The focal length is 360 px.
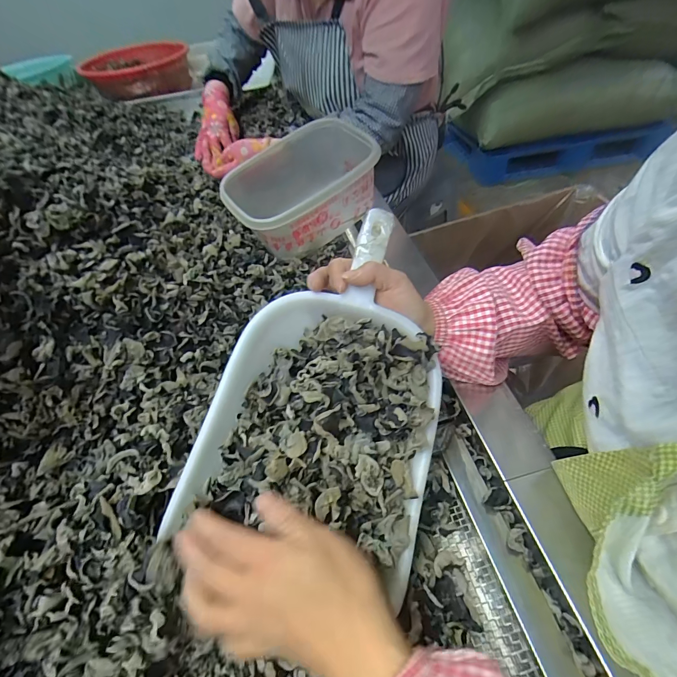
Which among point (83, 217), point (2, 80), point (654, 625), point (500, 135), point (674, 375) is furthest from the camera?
point (500, 135)

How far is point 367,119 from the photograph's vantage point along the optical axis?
64.6 cm

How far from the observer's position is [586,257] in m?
0.312

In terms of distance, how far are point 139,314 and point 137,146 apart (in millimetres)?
693

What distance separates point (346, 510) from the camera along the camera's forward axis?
0.273 m

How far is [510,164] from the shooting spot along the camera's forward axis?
68.41 inches

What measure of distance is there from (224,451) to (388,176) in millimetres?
722

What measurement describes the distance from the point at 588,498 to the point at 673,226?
7.19 inches

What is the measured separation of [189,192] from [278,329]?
429 millimetres

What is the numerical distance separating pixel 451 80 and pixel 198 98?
38.69 inches

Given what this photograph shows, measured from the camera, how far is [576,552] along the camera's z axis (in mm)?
289

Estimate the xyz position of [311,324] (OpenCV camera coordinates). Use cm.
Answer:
(-2.6, -1.3, 34.0)

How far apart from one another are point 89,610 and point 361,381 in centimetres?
25.2

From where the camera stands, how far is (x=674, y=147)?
8.77 inches

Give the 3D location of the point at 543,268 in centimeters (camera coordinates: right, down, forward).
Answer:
(20.0, -6.8, 35.2)

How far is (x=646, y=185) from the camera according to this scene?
23.9cm

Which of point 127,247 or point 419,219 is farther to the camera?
point 419,219

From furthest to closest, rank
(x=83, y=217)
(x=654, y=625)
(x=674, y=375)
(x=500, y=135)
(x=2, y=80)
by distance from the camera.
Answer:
(x=500, y=135)
(x=2, y=80)
(x=83, y=217)
(x=654, y=625)
(x=674, y=375)

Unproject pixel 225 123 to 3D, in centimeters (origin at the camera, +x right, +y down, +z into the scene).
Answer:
(-24.3, -46.4, 77.9)

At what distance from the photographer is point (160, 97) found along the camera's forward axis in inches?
41.81

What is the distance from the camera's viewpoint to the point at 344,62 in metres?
0.647

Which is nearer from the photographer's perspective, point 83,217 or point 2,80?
point 83,217

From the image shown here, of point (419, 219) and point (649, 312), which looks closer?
point (649, 312)
